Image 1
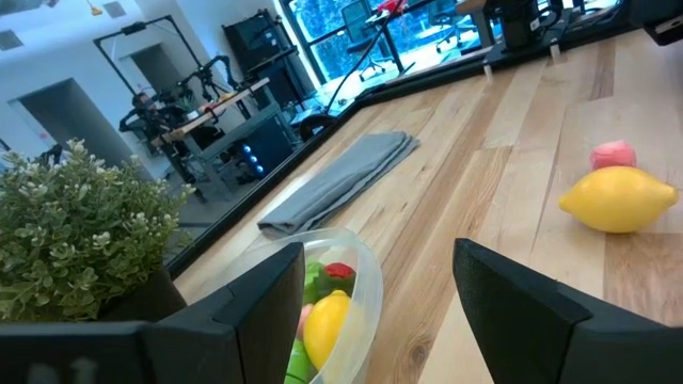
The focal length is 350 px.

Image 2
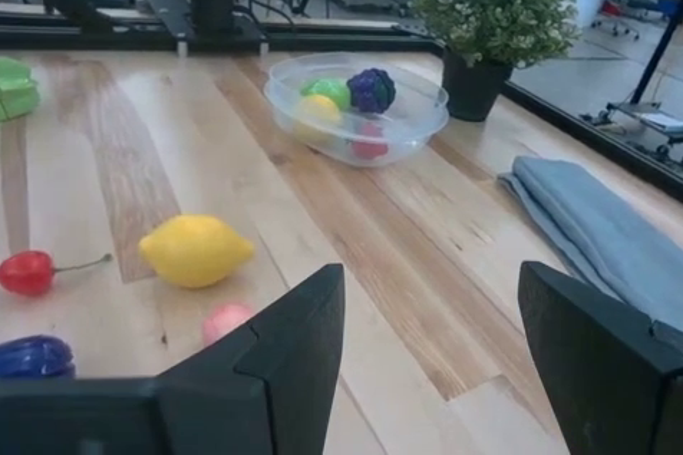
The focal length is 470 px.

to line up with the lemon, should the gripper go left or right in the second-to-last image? right
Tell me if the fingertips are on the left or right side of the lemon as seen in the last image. right
